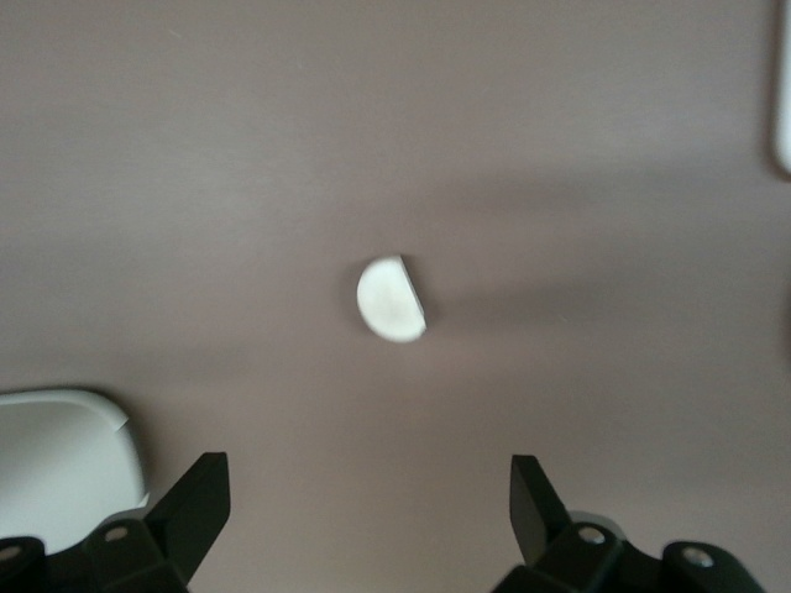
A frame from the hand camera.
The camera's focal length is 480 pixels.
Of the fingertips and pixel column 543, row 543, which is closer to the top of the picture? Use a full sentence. The fingertips are nearer the top of the picture than pixel column 543, row 543.
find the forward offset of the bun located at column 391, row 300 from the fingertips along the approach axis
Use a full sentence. The gripper's remaining advance to be level with the bun located at column 391, row 300 is 19.9 cm.
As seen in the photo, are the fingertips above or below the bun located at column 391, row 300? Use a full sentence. The fingertips appear below the bun located at column 391, row 300 in the photo.
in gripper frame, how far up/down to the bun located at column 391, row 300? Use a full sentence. The gripper's vertical error to the bun located at column 391, row 300, expressed in its own frame, is 4.6 cm up.
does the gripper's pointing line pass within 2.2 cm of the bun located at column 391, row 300 no
